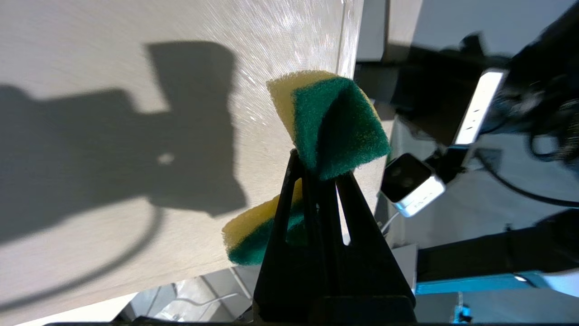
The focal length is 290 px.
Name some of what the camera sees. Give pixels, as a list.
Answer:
- sponge [339, 126]

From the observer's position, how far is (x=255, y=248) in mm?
137

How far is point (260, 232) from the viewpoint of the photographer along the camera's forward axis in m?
0.134

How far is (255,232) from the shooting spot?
0.134 meters
